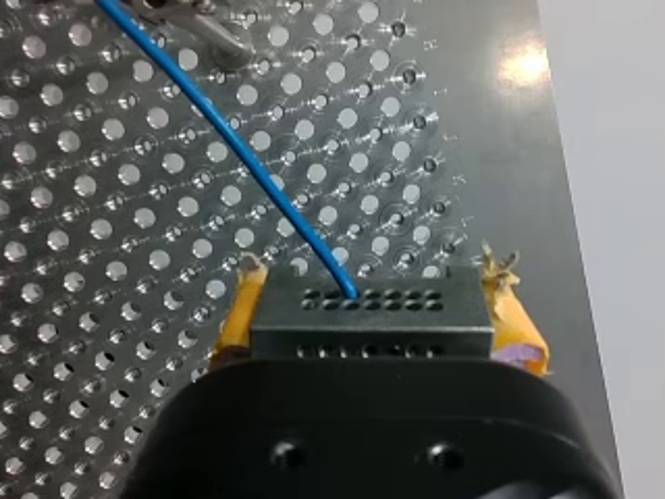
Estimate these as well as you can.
[INFO] the perforated table @ column 57, row 312 depth from viewpoint: 330 mm
[INFO] the spot at column 626, row 273 distance to camera: 341 mm
[INFO] point-to-point distance the perforated table @ column 57, row 312–the spot at column 113, row 30: 142 mm
[INFO] range offset the spot at column 632, row 435 behind the spot at column 329, row 173: 47 mm
